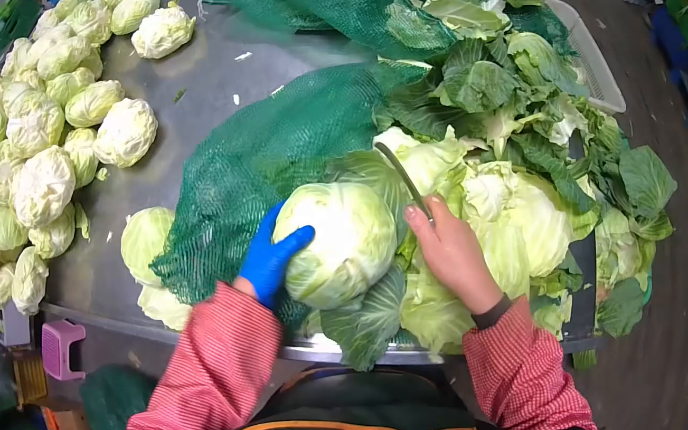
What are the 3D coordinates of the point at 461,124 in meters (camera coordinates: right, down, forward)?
(0.196, -0.154, 0.504)

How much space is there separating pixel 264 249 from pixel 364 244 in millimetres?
117

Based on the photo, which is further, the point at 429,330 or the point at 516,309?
the point at 429,330

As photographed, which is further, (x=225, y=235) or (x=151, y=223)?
(x=151, y=223)

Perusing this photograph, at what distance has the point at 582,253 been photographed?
0.487m

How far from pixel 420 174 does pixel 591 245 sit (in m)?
0.382

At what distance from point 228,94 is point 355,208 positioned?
1.339ft

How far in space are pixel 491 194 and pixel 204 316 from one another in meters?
0.397

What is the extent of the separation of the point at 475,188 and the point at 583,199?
17.4cm

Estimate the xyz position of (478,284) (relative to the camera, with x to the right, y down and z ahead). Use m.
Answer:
(0.148, 0.073, 0.327)

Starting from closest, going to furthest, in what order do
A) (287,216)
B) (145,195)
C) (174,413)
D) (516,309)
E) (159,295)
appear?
(174,413)
(516,309)
(287,216)
(159,295)
(145,195)

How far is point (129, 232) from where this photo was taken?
47.2 centimetres

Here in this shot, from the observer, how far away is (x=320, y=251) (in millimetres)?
369

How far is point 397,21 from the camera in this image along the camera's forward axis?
1.763 ft

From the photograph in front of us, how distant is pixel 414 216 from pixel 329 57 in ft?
1.375

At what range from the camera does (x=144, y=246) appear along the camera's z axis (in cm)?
46.3

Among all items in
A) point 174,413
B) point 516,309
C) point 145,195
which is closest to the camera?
point 174,413

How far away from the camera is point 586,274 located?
0.485 meters

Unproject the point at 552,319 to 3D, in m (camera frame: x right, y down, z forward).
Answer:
(0.349, 0.163, 0.436)

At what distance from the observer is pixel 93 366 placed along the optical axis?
1.318 meters

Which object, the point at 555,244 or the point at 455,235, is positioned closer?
the point at 455,235

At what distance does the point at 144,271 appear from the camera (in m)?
0.462

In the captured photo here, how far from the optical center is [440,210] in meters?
0.369
